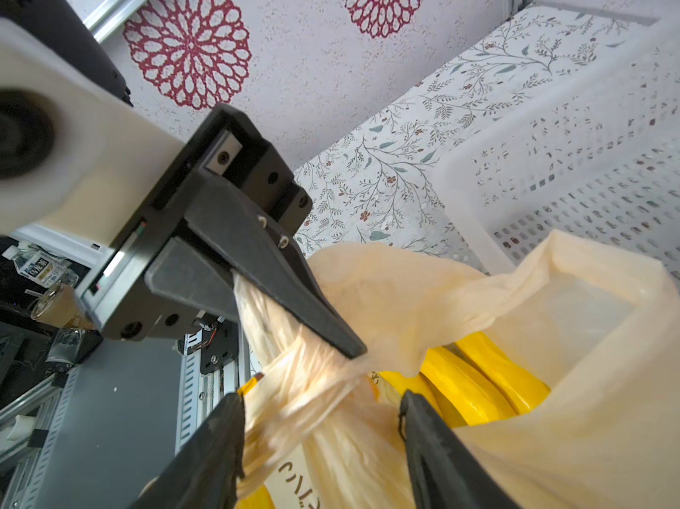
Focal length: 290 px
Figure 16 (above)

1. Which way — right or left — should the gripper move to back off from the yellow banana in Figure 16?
left
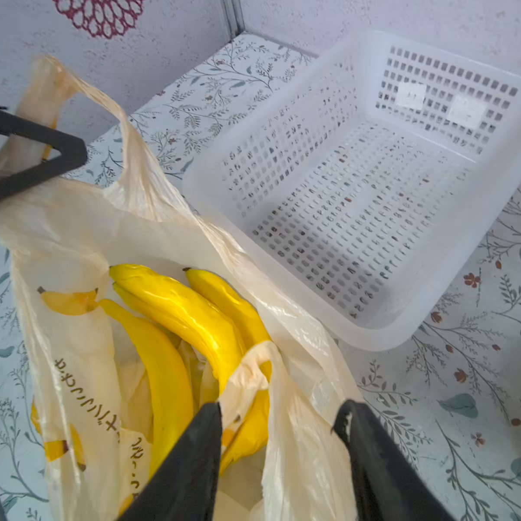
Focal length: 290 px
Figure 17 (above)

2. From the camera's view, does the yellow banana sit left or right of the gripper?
left
